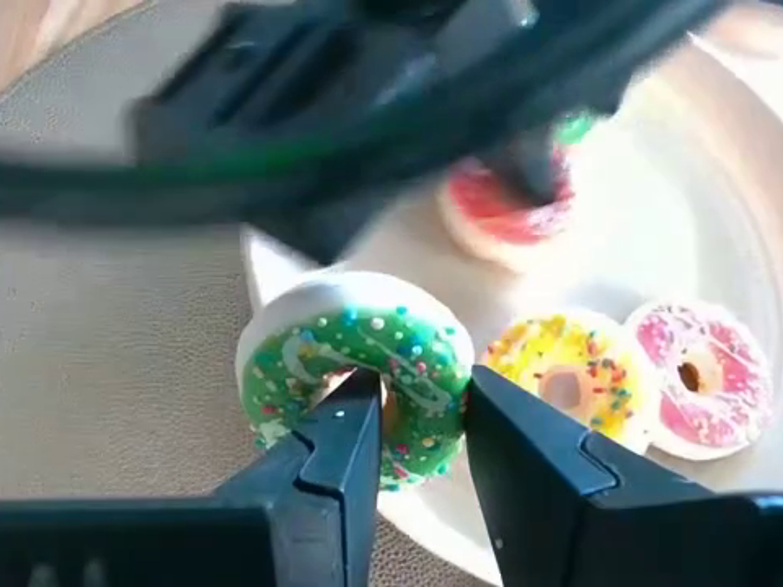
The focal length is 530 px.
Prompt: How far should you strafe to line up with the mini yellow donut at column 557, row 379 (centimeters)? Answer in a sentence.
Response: Compared with the fingertips, the mini yellow donut at column 557, row 379 sits off to the side by 4.1 cm right.

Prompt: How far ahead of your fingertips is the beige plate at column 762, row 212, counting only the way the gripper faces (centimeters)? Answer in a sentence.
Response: For the fingertips to be even with the beige plate at column 762, row 212, the arm must advance 9.5 cm.

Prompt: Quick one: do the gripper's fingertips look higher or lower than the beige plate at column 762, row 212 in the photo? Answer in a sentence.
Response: The gripper's fingertips are lower in the photo.

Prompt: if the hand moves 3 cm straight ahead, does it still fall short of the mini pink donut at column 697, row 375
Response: Yes.

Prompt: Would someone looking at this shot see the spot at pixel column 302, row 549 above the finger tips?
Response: No.

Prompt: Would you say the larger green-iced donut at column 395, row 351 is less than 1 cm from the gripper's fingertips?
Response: No.

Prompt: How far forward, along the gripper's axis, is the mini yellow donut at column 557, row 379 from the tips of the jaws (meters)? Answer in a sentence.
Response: In the pointing direction, the distance still to close between the jaws and the mini yellow donut at column 557, row 379 is 0.038 m.

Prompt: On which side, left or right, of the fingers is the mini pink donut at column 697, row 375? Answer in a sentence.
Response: The side of the gripper that the mini pink donut at column 697, row 375 is on is the right.

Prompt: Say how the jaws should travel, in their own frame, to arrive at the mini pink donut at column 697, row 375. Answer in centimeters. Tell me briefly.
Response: Shift 8.8 cm right, 2.4 cm down and 4.7 cm forward.

